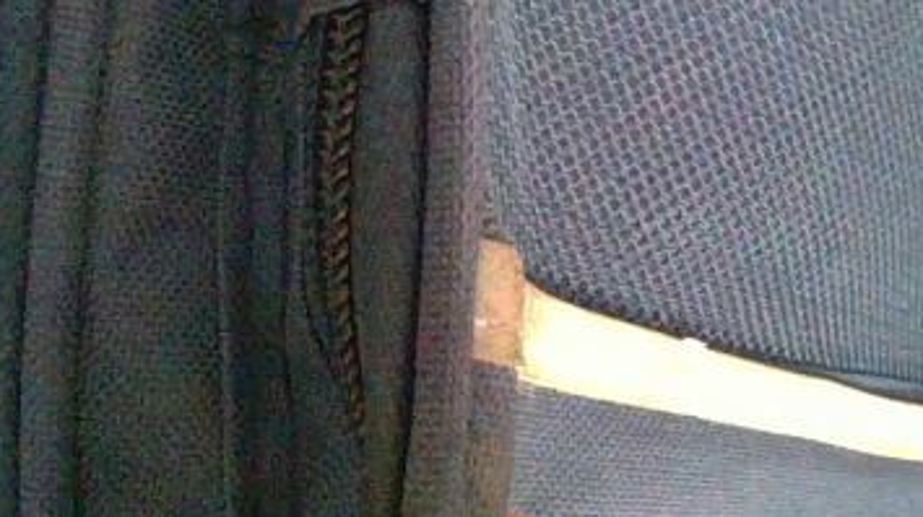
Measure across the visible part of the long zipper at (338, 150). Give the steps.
True span ≈ 3.1 cm
Edges: (337, 375), (339, 11)
Span in pixels = √((339 - 337)² + (375 - 11)²) = 364 px
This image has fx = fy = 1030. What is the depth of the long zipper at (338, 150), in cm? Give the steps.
Distance from the camera = focal length × true span / span in pixels = 1030 × 3.1 / 364 = 8.8 cm
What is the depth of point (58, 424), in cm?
10.7
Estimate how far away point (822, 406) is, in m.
0.146
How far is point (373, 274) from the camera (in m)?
0.083
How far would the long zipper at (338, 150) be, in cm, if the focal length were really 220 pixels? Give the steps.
Distance from the camera = focal length × true span / span in pixels = 220 × 3.1 / 364 = 1.9 cm
